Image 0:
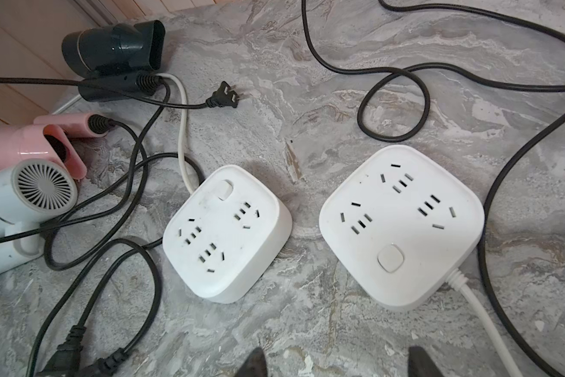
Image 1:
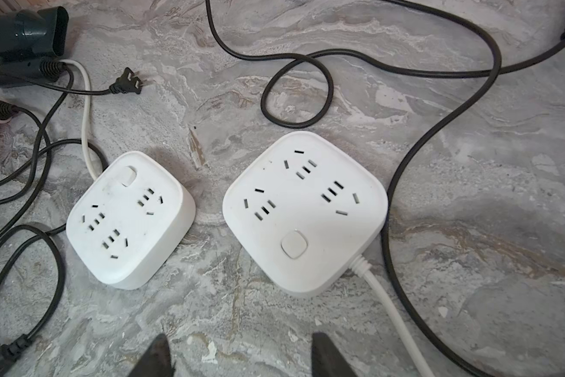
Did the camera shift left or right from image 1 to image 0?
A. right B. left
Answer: B. left
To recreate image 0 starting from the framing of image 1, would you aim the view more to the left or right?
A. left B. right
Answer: A. left
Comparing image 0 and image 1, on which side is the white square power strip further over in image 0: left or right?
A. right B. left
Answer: A. right
